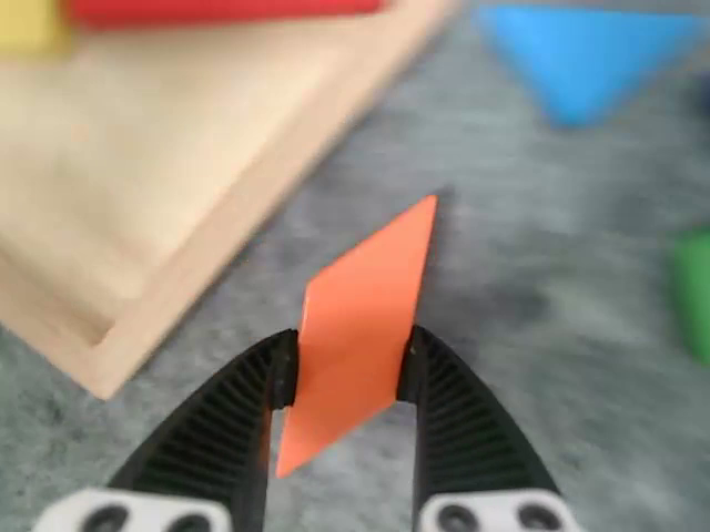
Estimate the distance from the camera to pixel (366, 335). Use cm. Use a full sentence.
Answer: Pixel (366, 335) has a depth from the camera of 11.7cm.
Estimate the distance from the camera to pixel (362, 375). Use cm. Use a full sentence.
Answer: Pixel (362, 375) has a depth from the camera of 11.8cm.
Estimate the distance from the camera to pixel (189, 387). Use cm. Use a full sentence.
Answer: Pixel (189, 387) has a depth from the camera of 13.2cm.
Estimate the distance from the camera to pixel (315, 326). Use cm. Use a full sentence.
Answer: Pixel (315, 326) has a depth from the camera of 11.5cm.
